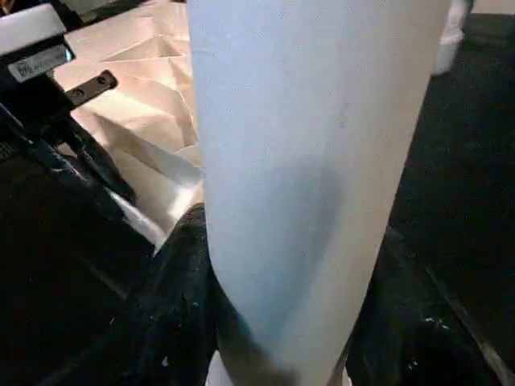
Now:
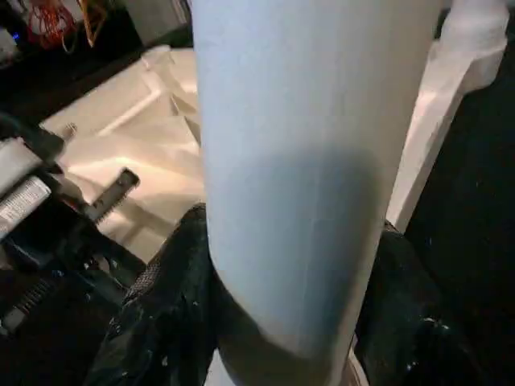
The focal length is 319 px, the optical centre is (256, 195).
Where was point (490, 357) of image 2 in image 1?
hidden
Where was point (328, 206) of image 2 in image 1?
moved
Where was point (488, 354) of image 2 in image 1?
hidden
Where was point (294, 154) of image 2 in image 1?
moved
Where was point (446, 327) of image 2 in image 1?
on the gripper
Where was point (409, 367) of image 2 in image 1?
on the gripper
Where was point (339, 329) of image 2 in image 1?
on the gripper
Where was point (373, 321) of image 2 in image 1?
on the gripper
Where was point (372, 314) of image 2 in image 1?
on the gripper
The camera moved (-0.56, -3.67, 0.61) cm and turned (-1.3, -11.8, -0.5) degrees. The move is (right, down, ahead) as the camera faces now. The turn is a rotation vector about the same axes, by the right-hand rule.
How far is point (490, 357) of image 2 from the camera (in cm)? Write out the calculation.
Same point in image 1: hidden, so can't triangulate
Depth ≈ 16.9 cm
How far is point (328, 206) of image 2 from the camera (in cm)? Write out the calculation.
Same point in image 1: it moved, so can't triangulate
Depth ≈ 5.3 cm
